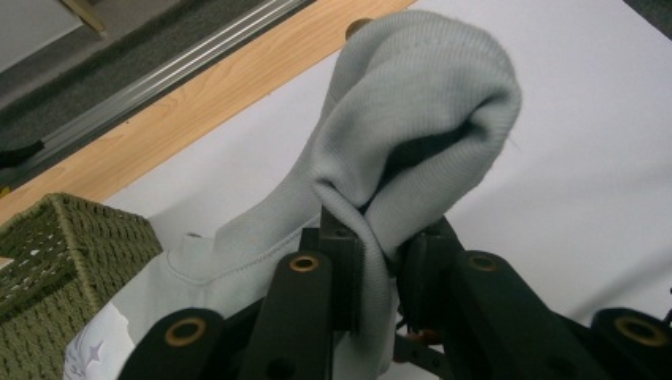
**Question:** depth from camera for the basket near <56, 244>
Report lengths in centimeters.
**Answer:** 33.4 centimeters

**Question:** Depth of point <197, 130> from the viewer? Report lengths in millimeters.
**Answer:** 433 millimeters

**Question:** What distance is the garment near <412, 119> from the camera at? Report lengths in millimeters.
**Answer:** 73 millimeters

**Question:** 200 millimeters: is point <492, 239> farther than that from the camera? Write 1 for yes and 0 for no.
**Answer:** 1

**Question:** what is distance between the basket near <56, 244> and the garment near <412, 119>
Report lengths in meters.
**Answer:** 0.397 meters

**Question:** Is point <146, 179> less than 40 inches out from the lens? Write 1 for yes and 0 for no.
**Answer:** 1

